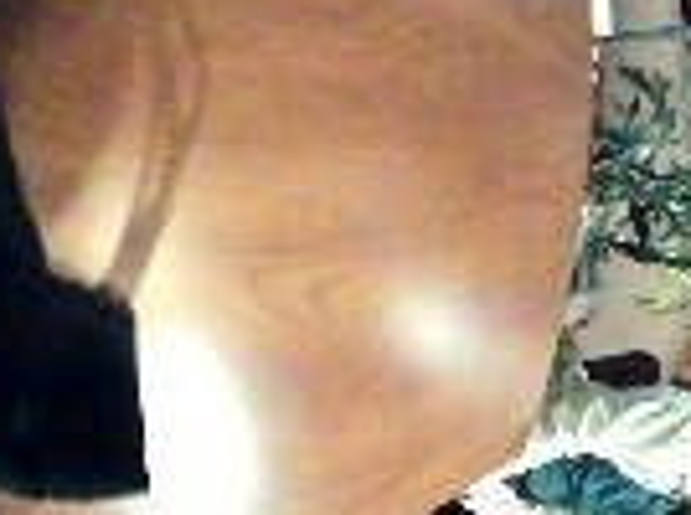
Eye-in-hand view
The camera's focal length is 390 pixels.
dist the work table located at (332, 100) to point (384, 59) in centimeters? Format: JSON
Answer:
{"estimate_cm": 4.7}
